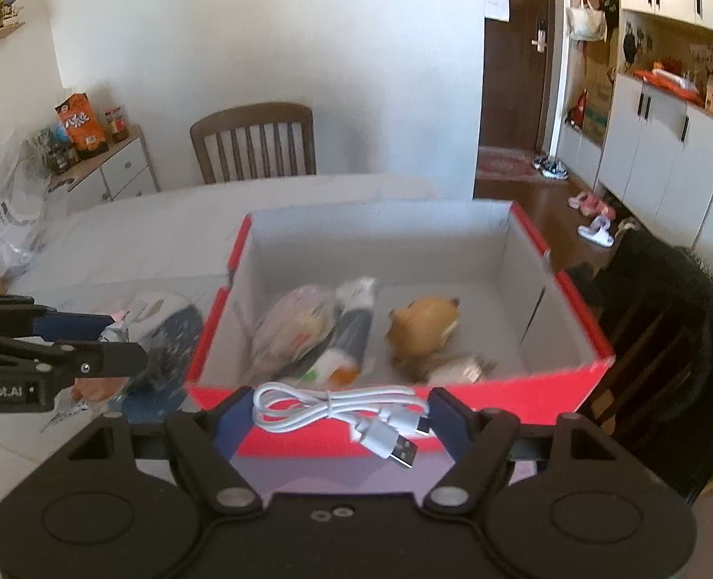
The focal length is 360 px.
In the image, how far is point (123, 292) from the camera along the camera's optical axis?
0.446 meters

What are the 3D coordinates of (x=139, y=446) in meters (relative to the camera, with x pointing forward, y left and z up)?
(0.071, 0.053, -0.038)

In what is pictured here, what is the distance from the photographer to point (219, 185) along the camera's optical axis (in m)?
0.671

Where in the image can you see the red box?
(497, 399)

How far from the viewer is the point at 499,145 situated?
273.6 cm

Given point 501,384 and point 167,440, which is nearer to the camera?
point 167,440

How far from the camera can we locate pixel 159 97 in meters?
1.077

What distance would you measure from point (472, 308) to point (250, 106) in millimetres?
1104

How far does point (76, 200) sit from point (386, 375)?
1.075 m

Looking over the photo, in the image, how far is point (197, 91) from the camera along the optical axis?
1082 millimetres

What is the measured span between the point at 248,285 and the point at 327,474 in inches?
7.31

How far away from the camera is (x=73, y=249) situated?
55.4 cm

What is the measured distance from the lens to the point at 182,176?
131.0 cm

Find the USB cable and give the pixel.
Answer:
(346, 414)

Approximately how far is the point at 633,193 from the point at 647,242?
5.871ft

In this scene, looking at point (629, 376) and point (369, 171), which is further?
point (369, 171)

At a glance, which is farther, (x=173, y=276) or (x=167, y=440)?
(x=173, y=276)

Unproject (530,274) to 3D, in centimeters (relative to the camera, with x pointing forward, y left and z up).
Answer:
(31.8, -16.6, 1.6)

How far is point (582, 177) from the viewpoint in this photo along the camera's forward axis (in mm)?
2228
